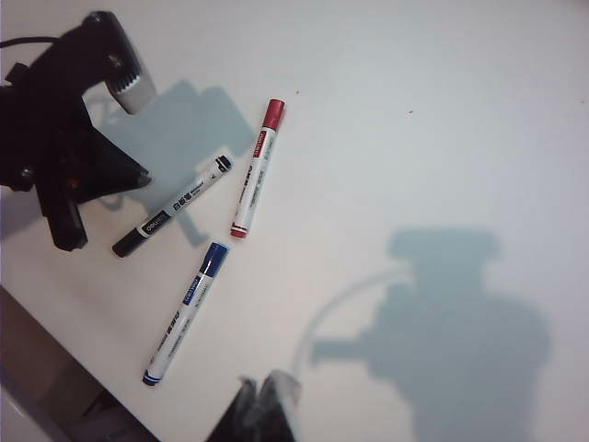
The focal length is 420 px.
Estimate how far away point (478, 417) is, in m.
0.37
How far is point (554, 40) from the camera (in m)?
0.41
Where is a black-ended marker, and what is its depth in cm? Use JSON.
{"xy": [219, 166], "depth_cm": 42.0}
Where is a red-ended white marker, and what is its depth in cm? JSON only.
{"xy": [256, 172], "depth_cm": 41.5}
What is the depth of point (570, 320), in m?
0.37
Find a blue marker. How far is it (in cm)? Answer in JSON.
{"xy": [195, 295], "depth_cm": 40.1}
